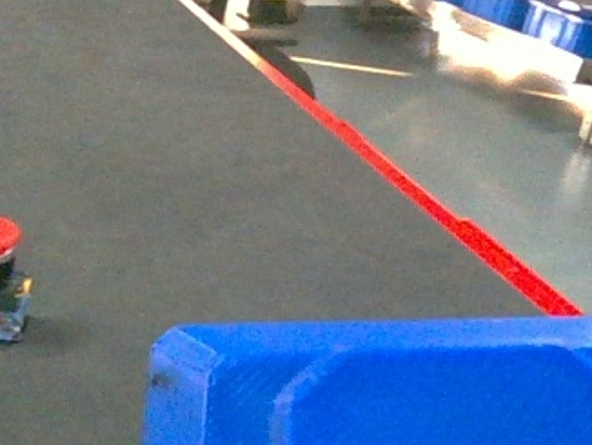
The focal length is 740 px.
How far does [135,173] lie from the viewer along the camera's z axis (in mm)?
756

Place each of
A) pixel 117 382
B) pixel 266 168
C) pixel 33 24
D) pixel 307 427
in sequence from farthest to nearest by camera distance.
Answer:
pixel 33 24 > pixel 266 168 > pixel 117 382 > pixel 307 427

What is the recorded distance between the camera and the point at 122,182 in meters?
0.735

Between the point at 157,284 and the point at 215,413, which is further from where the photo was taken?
the point at 157,284

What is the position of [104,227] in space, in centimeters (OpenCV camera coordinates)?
(-16.7, 0.6, 65.1)

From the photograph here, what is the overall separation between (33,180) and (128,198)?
0.096m

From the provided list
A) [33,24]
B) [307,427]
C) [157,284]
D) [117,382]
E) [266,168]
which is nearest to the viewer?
[307,427]

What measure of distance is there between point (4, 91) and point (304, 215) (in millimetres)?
446

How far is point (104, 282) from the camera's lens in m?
0.569

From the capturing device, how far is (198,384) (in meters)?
0.066

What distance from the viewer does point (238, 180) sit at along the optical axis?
76.3 centimetres

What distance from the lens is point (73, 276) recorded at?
0.572 m

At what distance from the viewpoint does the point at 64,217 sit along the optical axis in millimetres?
661

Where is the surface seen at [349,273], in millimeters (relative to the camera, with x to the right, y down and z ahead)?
(46, 44, 622)

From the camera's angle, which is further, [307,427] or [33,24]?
[33,24]

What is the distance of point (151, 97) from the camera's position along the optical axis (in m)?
0.956

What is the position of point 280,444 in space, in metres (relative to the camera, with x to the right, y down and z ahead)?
(-0.001, 0.019, 0.061)

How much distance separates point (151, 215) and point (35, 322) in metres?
0.190

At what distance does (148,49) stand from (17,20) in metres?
0.226

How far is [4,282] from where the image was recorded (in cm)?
47.5

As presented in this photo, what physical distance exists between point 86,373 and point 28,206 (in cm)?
25.2

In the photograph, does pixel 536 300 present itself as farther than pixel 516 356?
Yes
